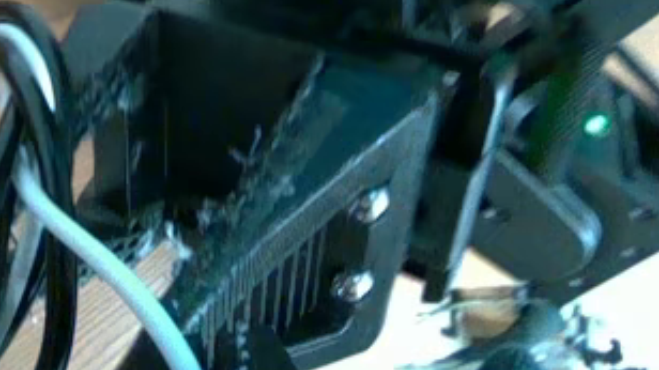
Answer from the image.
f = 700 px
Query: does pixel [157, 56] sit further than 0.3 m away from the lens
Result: no
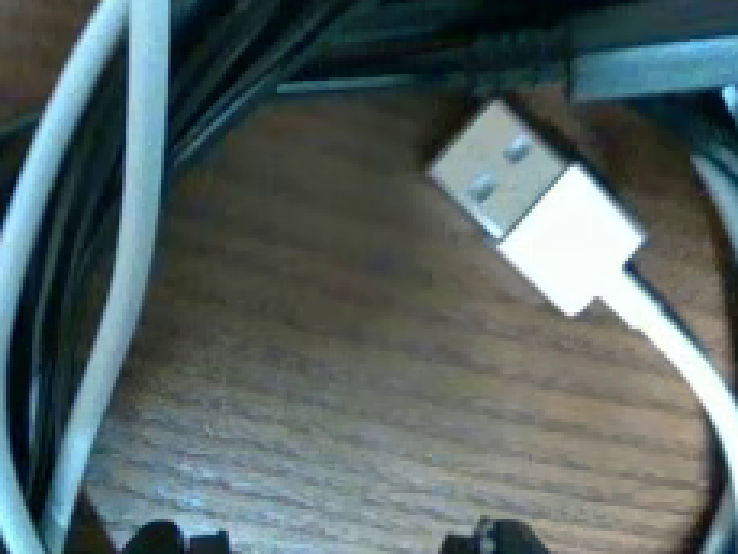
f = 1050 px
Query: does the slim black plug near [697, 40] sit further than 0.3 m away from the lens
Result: no
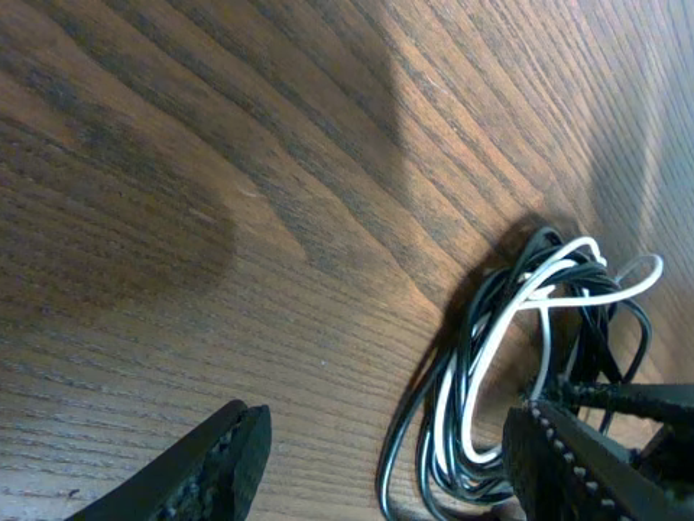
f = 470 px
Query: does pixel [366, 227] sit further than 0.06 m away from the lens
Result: yes
